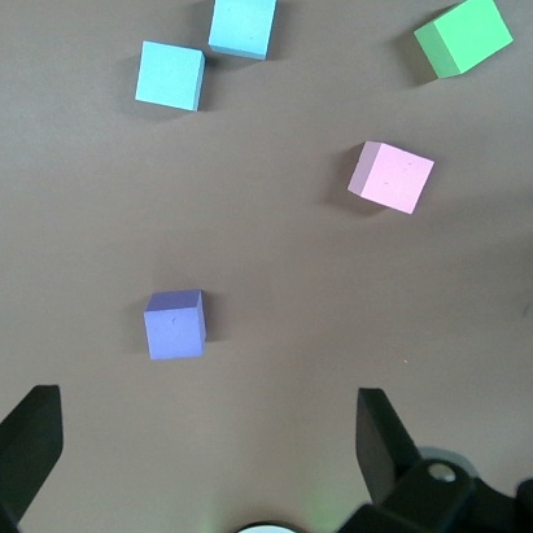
From the viewpoint of this photo, the pink block seen at [389, 177] is 526 millimeters away.
Measured across, the light blue foam cube seen at [174, 315] comes to 67 millimeters.
The pink block seen at [389, 177] is approximately 74 millimeters in width.
The actual distance between the pink block seen at [389, 177] and the light blue foam cube seen at [174, 315] is close to 278 millimeters.
